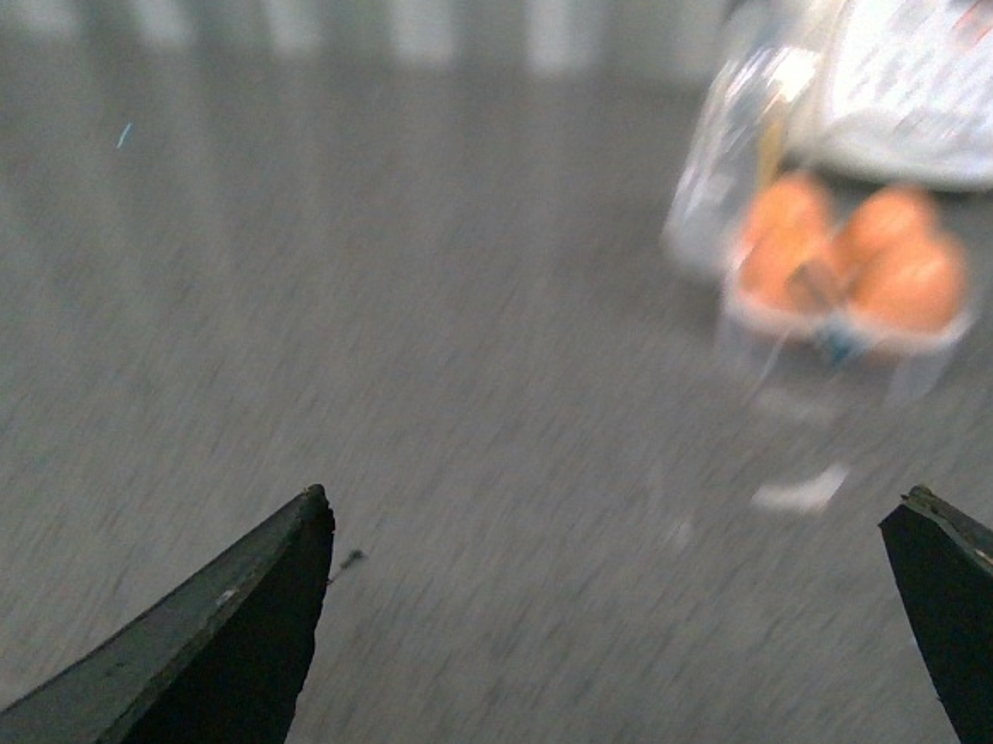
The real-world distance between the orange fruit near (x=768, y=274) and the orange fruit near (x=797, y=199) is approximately 5 cm.
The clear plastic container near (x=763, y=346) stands 3 cm high.
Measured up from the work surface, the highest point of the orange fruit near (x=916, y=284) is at 6 cm.
